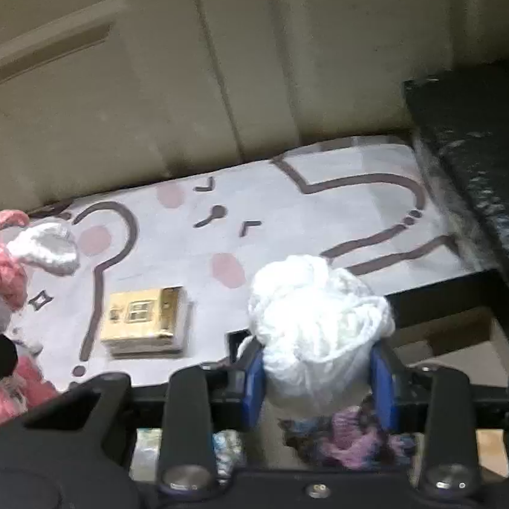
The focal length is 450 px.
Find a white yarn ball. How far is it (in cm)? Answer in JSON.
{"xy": [318, 320], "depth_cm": 12.9}
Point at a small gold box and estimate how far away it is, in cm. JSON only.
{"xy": [143, 323], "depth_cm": 35.4}
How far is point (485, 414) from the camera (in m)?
0.085
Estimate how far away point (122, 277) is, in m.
0.429
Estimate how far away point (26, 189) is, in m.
0.495
